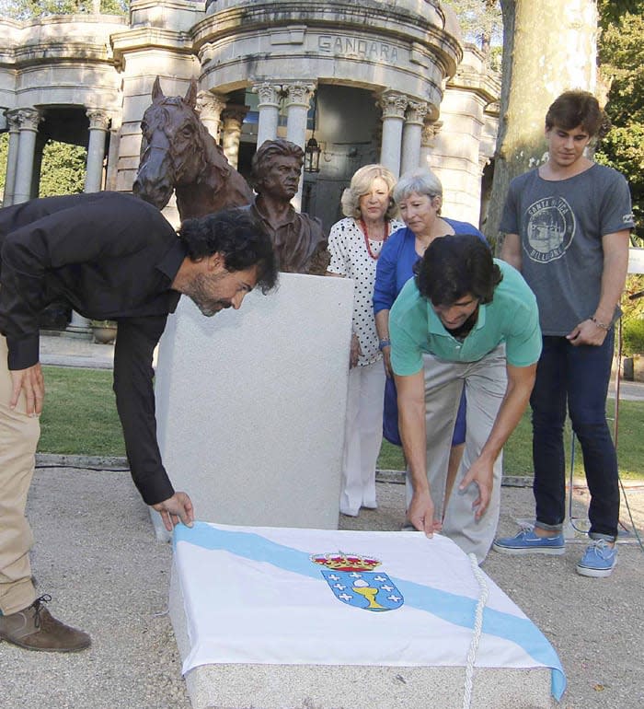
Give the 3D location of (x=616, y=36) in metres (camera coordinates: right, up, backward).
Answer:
(7.78, 8.39, -23.64)

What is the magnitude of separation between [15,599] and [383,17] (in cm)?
1506

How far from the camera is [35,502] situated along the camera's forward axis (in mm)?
5281

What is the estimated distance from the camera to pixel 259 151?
502cm

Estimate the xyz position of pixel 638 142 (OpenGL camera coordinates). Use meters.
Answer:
(8.81, 5.91, -24.97)

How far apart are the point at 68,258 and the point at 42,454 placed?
4.08m

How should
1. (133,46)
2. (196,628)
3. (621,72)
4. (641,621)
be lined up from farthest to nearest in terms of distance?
(621,72)
(133,46)
(641,621)
(196,628)

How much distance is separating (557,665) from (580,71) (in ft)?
22.6

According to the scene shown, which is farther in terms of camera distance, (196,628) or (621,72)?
(621,72)

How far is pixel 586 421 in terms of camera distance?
4.51 m

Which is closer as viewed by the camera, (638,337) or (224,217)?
(224,217)

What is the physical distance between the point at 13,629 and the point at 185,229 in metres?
1.51

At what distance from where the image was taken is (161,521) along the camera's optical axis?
15.4ft

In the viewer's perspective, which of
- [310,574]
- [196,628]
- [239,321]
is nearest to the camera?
[196,628]

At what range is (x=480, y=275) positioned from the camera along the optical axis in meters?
3.21

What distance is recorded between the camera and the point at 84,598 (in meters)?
3.70

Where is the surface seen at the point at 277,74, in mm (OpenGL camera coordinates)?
(-822, 5159, -16500)

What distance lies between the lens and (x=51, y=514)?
16.5 ft

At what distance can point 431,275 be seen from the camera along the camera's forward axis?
10.4 ft

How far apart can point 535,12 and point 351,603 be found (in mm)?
7181

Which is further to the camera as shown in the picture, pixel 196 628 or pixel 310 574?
pixel 310 574

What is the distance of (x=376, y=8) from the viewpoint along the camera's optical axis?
16141mm

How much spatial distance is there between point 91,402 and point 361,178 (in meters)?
5.27
